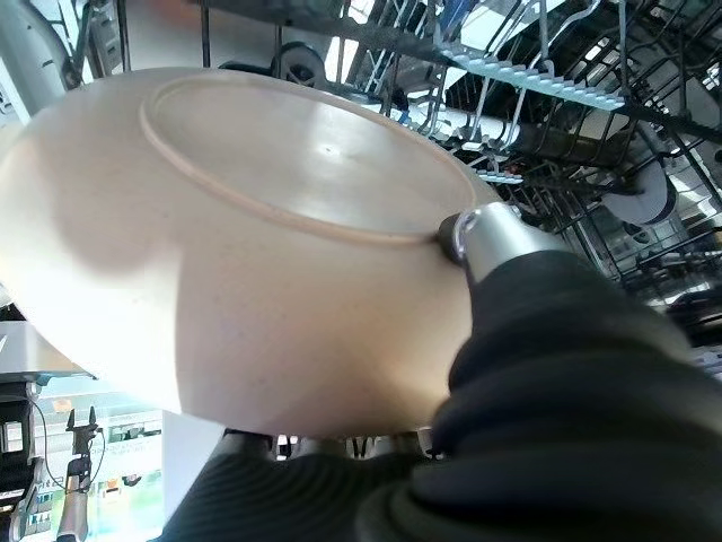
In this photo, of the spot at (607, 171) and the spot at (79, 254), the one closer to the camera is the spot at (79, 254).
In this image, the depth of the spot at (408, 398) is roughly 8cm.
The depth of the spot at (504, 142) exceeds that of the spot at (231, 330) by 23cm.
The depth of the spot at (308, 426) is 7cm.
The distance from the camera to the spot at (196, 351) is 7cm.
